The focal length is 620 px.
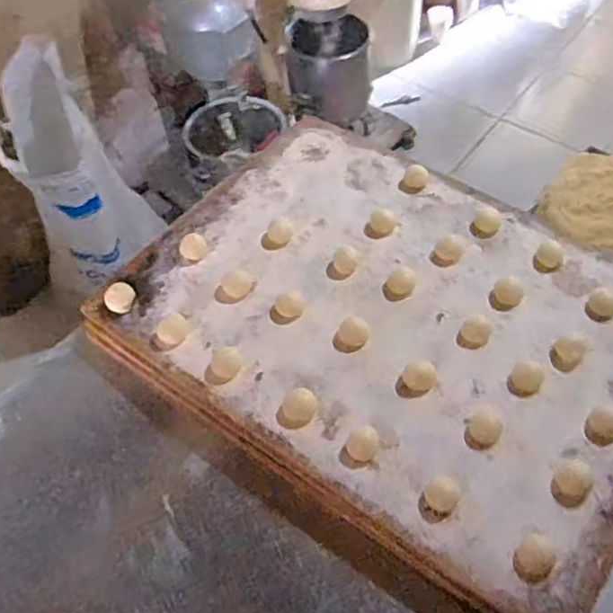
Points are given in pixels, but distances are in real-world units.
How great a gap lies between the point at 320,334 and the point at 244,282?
112 millimetres

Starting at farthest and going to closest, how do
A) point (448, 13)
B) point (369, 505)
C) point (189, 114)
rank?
point (448, 13) > point (189, 114) > point (369, 505)

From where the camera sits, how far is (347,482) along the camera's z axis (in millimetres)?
580

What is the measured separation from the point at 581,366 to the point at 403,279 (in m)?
0.22

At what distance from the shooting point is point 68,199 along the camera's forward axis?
1469 mm

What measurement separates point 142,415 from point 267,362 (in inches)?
5.94

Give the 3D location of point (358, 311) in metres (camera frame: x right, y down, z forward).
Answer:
(0.059, 0.006, 0.702)

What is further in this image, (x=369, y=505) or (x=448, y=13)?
(x=448, y=13)

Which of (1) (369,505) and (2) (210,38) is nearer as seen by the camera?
(1) (369,505)

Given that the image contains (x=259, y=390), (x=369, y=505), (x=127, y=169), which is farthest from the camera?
(x=127, y=169)

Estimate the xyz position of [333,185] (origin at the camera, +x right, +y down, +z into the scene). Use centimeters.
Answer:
(3.6, -15.5, 82.6)

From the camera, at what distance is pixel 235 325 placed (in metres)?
0.70

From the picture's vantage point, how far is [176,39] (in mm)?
1685

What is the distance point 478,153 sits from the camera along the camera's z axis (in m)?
2.20

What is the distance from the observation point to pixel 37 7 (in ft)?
5.55

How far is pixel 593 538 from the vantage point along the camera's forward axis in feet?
1.71

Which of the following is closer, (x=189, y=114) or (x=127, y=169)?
(x=189, y=114)

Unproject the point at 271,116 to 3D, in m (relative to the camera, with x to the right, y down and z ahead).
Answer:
(-0.095, -0.546, 1.882)

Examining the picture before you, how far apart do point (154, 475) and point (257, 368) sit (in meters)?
0.15

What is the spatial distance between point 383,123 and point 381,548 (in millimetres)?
1855

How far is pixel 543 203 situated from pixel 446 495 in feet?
5.38

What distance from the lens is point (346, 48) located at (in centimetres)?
189.1

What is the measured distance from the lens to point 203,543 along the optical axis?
60.4cm
